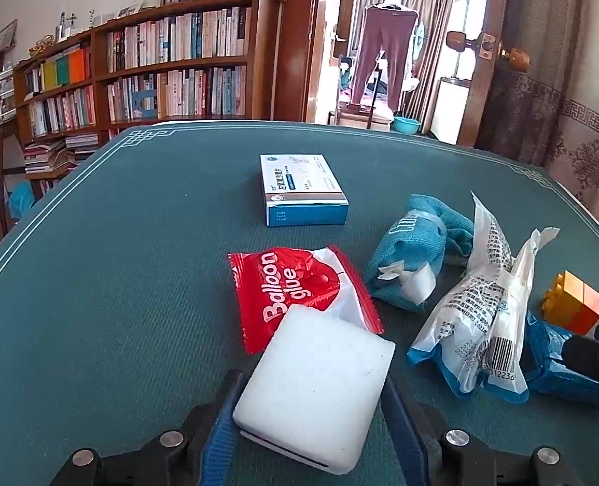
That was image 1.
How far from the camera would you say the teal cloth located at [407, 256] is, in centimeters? 17.1 cm
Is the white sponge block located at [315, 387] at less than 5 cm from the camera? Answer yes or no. no
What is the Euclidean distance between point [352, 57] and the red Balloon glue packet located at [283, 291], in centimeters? 297.3 cm
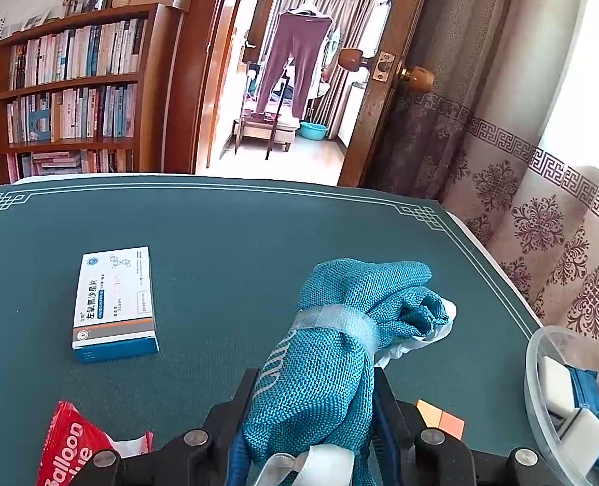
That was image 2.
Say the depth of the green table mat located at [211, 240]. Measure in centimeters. 32.0 cm
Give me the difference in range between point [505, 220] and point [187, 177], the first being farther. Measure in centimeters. 13.3 cm
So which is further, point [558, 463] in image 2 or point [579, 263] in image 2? point [579, 263] in image 2
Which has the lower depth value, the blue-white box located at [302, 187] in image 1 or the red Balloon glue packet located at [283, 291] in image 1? the red Balloon glue packet
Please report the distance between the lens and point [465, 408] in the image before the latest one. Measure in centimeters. 12.9 cm
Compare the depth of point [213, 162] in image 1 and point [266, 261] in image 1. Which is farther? point [213, 162] in image 1
